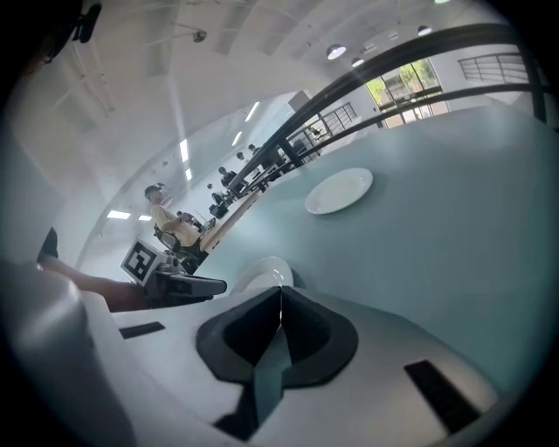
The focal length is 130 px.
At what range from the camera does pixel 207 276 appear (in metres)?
0.449

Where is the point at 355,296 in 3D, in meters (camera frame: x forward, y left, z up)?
(0.116, -0.077, -0.076)

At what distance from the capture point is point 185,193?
552.9cm

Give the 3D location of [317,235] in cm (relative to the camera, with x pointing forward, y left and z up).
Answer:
(22.5, -6.4, -2.2)

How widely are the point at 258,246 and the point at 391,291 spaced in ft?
0.972

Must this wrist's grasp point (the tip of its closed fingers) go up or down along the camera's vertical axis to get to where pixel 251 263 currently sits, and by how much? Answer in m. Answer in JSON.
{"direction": "down", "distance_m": 0.044}

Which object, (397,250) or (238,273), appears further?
(238,273)

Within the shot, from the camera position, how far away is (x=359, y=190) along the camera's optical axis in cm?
21.8

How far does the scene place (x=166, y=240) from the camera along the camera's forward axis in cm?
135.5

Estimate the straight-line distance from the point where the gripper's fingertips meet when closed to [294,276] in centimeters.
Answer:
9.4

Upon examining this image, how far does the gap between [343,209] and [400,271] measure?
14.4 centimetres

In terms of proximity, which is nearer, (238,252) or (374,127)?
(238,252)

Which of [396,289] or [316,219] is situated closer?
[396,289]

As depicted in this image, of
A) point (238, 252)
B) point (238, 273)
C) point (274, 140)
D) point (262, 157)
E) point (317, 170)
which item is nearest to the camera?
point (238, 273)

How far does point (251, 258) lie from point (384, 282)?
27.9 cm

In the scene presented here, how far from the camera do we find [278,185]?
72.7 cm

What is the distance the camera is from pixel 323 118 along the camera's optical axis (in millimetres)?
3888

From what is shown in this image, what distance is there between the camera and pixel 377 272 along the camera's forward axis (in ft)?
0.381

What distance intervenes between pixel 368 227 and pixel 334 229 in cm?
5.4

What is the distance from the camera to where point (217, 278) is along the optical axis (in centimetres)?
37.5

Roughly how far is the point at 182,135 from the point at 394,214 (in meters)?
2.740

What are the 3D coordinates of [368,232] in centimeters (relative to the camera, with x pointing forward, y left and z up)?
(15.8, -11.8, -1.3)

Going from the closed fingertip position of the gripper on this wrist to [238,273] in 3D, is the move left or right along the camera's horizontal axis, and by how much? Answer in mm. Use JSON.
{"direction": "left", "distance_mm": 98}

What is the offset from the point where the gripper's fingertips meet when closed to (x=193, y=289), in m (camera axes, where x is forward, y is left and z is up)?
(0.079, 0.141, -0.060)

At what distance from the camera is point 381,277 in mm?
110

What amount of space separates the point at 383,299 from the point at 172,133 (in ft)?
9.254

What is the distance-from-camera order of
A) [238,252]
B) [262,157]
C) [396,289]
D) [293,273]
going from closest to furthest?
[396,289], [293,273], [238,252], [262,157]
